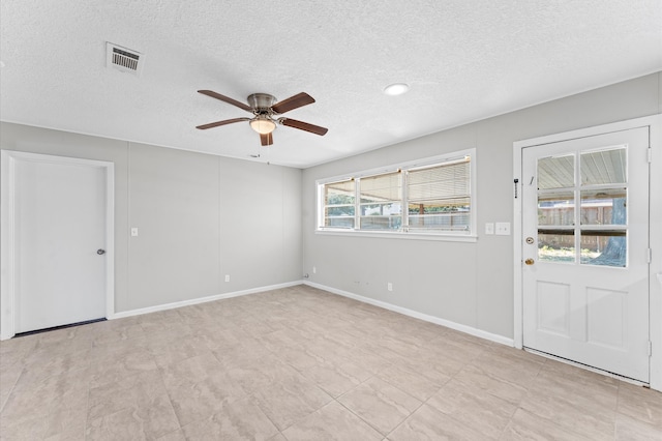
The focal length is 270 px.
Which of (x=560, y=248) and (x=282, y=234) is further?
(x=282, y=234)

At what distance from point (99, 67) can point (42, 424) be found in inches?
101

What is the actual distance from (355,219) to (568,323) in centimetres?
315

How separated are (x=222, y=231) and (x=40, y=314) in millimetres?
2474

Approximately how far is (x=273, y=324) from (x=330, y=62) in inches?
122

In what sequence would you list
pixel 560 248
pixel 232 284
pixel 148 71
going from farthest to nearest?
pixel 232 284 → pixel 560 248 → pixel 148 71

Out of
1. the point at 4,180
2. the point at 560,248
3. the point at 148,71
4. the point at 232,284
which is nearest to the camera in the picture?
the point at 148,71

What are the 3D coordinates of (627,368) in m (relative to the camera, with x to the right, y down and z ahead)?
(2.49, 1.24, 2.29)

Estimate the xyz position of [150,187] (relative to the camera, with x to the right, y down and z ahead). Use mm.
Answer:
(-2776, -501, 4188)

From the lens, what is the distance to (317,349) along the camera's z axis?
115 inches

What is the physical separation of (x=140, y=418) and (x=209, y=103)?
267cm

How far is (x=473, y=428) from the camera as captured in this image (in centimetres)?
180

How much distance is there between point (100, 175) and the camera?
3846 millimetres

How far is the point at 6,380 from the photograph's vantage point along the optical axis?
92.2 inches

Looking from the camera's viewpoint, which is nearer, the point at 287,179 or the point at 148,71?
the point at 148,71

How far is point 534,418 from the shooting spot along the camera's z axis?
6.15 ft

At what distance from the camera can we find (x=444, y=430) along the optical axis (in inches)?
70.2

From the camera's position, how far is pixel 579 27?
1692 millimetres

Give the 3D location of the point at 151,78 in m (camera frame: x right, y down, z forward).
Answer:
(-1.48, -1.18, 2.25)

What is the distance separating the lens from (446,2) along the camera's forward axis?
4.91ft

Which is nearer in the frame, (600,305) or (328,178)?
(600,305)

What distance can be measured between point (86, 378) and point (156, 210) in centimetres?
248

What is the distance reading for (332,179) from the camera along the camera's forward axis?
17.5 feet
